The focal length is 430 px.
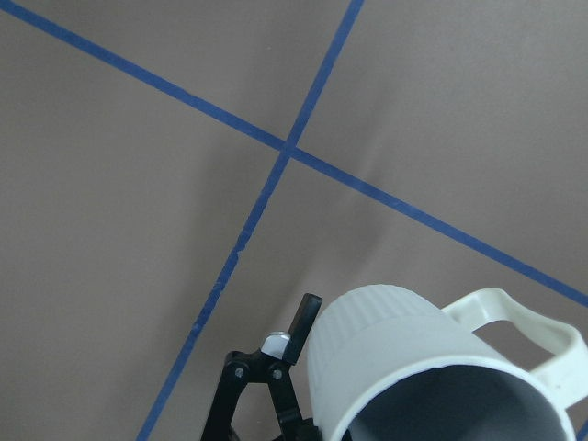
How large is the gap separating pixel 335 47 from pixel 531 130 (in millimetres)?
186

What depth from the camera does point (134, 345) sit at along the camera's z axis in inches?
15.62

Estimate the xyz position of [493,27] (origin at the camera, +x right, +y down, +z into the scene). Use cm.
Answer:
(16.9, -16.6, 36.1)

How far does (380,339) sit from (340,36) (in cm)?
28.7

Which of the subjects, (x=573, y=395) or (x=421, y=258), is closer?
(x=573, y=395)

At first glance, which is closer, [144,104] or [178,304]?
[144,104]

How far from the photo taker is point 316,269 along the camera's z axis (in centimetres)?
38.9

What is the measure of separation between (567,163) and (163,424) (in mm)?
443

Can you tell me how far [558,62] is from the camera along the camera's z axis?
366 mm

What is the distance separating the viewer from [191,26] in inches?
14.05

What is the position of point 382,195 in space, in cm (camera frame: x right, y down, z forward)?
(7.8, -2.5, 38.0)

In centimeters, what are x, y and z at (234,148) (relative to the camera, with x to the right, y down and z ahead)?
(-5.2, -6.5, 37.2)

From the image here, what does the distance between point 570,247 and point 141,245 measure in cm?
38.9

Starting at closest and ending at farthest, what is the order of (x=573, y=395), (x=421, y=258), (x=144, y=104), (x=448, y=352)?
(x=448, y=352), (x=573, y=395), (x=144, y=104), (x=421, y=258)

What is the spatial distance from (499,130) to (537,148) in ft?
0.126

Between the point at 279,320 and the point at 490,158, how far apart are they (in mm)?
238

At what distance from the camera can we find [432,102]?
1.211ft

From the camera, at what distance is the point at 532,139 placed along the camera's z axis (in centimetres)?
37.5

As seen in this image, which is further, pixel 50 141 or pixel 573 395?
pixel 50 141

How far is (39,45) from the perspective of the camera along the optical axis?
0.357 meters

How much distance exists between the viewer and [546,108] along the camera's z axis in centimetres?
37.2

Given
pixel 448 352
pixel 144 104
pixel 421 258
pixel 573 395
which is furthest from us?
pixel 421 258

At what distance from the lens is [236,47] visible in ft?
1.181
